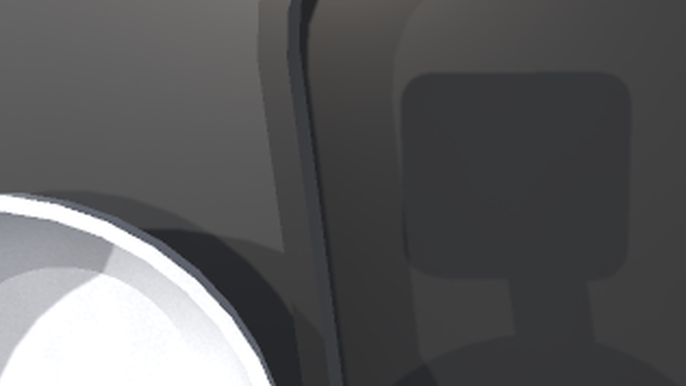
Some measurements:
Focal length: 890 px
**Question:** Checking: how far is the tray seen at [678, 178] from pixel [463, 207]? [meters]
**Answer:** 0.045 meters

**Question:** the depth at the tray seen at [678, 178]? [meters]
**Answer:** 0.184 meters

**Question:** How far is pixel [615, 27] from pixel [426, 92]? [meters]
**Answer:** 0.040 meters

